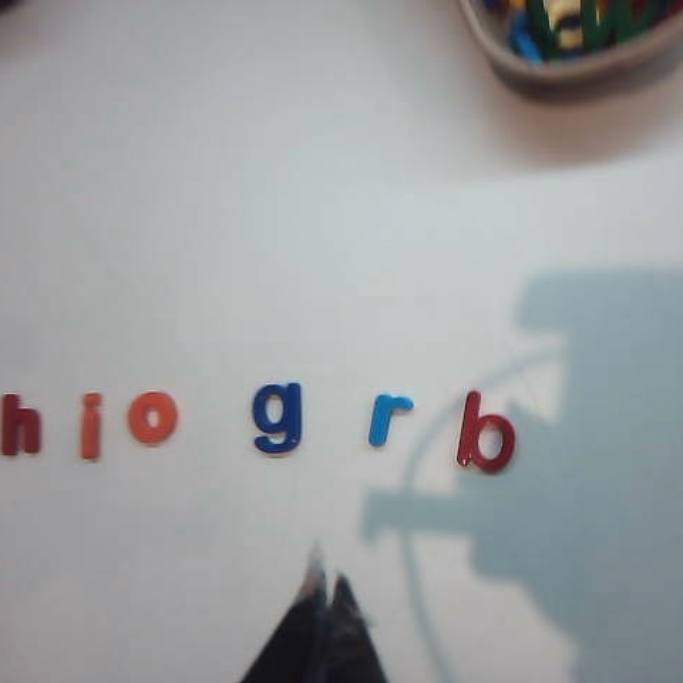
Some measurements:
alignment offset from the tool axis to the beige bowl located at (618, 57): Right by 0.092 m, up by 0.044 m
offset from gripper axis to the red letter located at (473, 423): Right by 0.042 m, down by 0.093 m
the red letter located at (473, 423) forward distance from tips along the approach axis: 0.156 m
